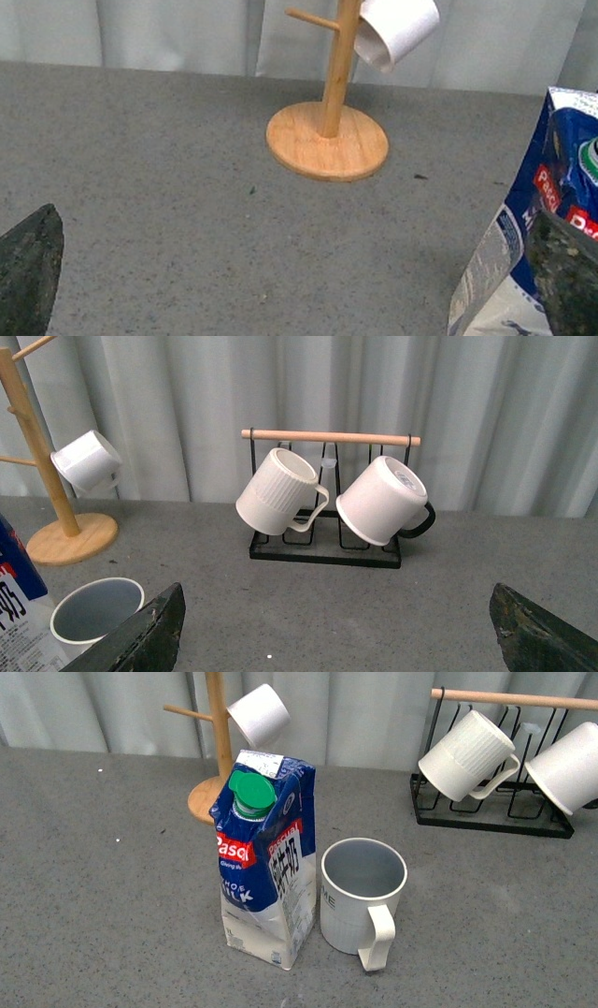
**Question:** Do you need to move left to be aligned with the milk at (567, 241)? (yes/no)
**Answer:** no

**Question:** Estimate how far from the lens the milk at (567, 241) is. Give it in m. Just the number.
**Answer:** 0.089

